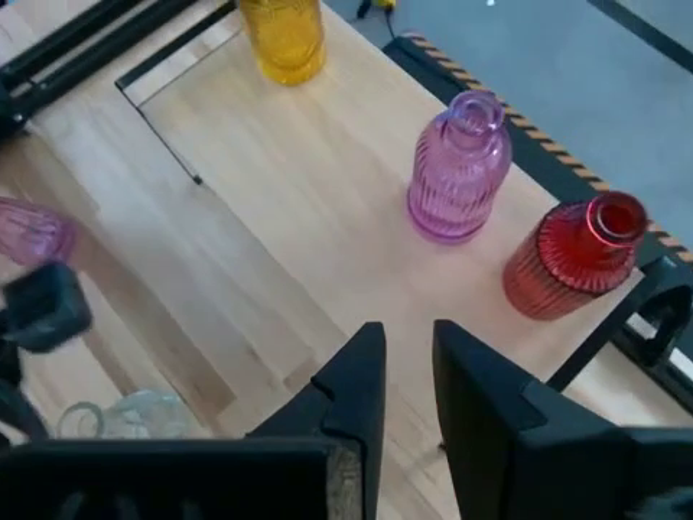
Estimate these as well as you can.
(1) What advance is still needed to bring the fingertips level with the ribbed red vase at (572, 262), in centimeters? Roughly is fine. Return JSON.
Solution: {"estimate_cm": 15}
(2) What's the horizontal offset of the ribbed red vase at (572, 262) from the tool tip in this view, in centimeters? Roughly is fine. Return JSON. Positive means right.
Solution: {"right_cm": 10}
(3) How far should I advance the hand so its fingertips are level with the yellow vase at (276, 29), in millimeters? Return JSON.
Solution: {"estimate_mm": 300}
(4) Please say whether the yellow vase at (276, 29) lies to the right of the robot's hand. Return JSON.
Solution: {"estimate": false}
